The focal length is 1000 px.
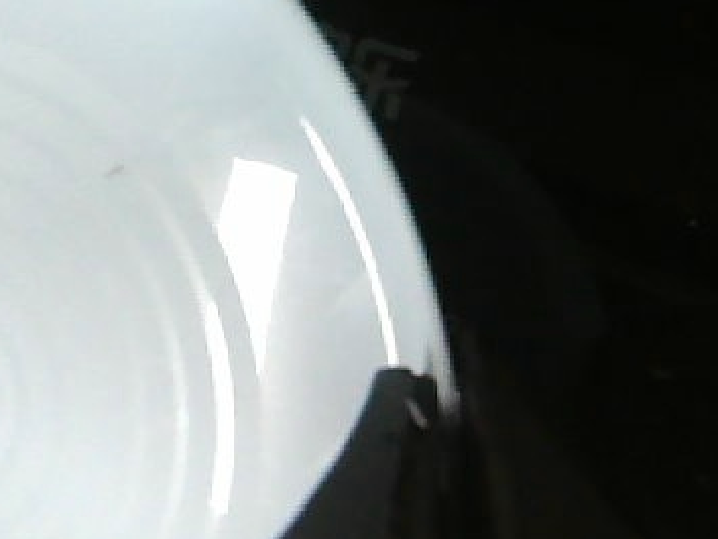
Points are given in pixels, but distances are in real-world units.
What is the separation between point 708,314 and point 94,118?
0.110 meters

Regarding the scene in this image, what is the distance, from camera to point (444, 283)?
0.192 metres

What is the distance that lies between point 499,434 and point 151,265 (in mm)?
65

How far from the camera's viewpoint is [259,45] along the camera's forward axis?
0.431 feet

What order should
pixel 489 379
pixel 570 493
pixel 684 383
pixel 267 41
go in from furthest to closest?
pixel 684 383 → pixel 267 41 → pixel 489 379 → pixel 570 493

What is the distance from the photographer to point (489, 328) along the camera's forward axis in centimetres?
18.9

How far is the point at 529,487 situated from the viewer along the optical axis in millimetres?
86

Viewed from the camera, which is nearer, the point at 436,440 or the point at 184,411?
the point at 436,440

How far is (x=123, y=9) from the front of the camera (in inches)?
5.37

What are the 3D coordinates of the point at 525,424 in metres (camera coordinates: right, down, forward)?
(0.016, 0.015, 0.097)

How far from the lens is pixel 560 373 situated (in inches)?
7.28

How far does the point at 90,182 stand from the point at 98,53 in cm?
1.8

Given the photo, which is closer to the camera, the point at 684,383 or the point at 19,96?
the point at 19,96

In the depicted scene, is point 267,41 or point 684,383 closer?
point 267,41

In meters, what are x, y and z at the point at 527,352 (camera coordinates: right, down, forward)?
(0.031, 0.015, 0.187)

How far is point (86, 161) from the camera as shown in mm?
144

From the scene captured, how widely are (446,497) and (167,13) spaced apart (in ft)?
0.249

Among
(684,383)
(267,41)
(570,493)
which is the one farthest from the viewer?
(684,383)

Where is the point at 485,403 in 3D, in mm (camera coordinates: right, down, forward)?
(13, 13, 101)

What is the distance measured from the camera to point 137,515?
0.475 feet

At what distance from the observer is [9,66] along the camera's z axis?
145 millimetres

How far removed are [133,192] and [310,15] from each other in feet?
0.262

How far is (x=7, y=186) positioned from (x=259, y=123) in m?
0.040
